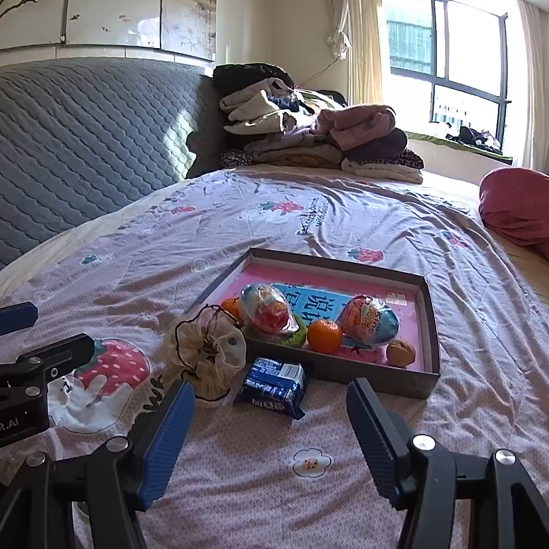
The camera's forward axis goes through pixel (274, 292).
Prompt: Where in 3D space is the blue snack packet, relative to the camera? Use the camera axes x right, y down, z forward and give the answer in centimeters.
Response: (0.0, 7.3, 26.6)

